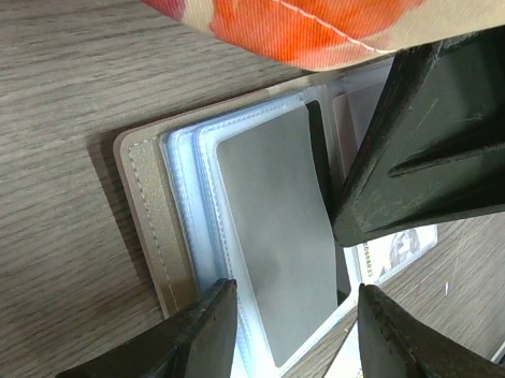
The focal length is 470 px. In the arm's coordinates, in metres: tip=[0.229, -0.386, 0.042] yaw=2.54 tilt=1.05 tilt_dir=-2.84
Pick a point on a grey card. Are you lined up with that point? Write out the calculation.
Grey card: pixel (278, 212)
Where the gripper would land if lowered straight down: (263, 284)
Error right in the picture ≈ 0.007 m
Error up in the picture ≈ 0.025 m
Picture right, in the arm's axes = (cos(yaw), sin(yaw)) = (cos(2.54), sin(2.54)) = (-0.824, 0.566)
Picture up, in the arm's axes = (-sin(yaw), cos(yaw)) = (-0.566, -0.824)
Move = error right × picture right + error up × picture up = 0.007 × (-0.824, 0.566) + 0.025 × (-0.566, -0.824) = (-0.020, -0.017) m
Goal = tip + move = (0.229, -0.386) + (-0.020, -0.017) = (0.209, -0.403) m
Length of the move = √((-0.020)² + (-0.017)²) = 0.026 m
Lined up (within 0.02 m)? 0.026 ≥ 0.02, so no
